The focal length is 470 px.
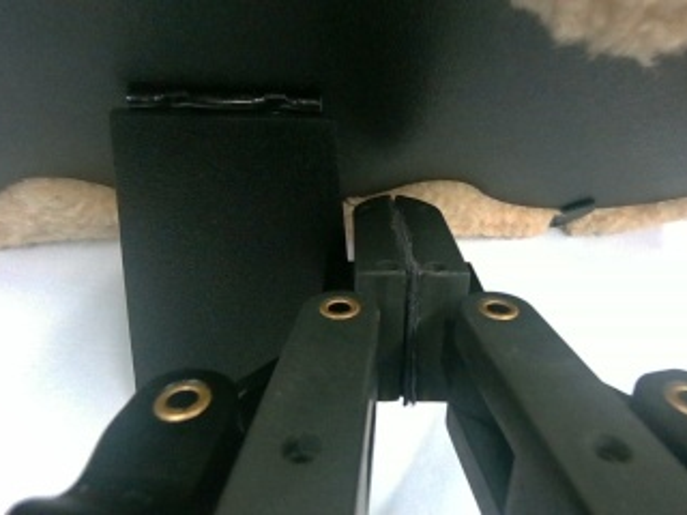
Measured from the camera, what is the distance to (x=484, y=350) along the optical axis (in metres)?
0.068

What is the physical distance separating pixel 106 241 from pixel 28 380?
0.134 feet

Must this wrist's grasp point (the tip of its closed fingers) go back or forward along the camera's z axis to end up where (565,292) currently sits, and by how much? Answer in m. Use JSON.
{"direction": "forward", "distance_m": 0.031}

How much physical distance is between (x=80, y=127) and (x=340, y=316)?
63 mm

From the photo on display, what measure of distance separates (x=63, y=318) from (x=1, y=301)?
0.017m

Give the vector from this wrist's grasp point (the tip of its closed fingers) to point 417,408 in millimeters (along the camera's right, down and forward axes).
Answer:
(9, 43, 9)

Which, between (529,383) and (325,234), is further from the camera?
(325,234)

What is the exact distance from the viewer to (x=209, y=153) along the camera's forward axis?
0.086 metres

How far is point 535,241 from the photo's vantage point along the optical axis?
0.148m

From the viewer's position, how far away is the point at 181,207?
8.9 centimetres

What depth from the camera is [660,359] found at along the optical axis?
0.130 m

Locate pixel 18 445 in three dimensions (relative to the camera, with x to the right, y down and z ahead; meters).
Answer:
(-0.073, 0.042, 0.106)

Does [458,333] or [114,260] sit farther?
[114,260]

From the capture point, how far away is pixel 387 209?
108 mm

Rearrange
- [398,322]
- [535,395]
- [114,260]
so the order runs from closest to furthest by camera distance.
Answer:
[535,395] → [398,322] → [114,260]

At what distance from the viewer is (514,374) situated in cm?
6.2

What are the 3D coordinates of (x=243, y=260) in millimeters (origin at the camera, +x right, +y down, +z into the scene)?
(-20, 1, 93)

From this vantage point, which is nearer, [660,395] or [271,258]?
[660,395]

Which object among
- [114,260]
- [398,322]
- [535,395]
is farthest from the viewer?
[114,260]

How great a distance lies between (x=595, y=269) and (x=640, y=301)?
0.053 ft

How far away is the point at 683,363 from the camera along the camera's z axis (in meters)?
0.130

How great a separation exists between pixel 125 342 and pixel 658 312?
153mm

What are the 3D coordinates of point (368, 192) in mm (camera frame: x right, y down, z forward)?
(7, -18, 127)

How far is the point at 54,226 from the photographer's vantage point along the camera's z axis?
0.417ft

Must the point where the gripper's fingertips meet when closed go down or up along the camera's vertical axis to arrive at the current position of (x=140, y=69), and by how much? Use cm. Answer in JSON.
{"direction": "up", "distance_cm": 2.7}

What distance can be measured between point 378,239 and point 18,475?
93 mm

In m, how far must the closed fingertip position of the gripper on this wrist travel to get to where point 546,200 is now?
0.069
